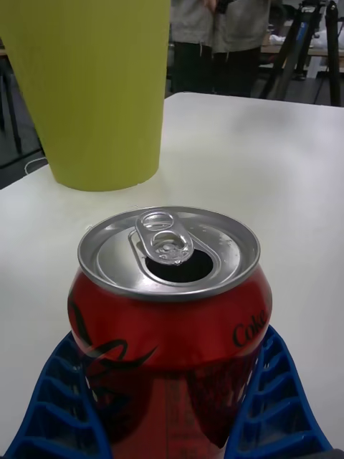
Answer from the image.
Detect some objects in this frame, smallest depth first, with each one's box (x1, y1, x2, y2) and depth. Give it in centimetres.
- yellow-green plastic bin: [0, 0, 170, 191], 28.2 cm
- black tripod: [260, 0, 341, 106], 107.9 cm

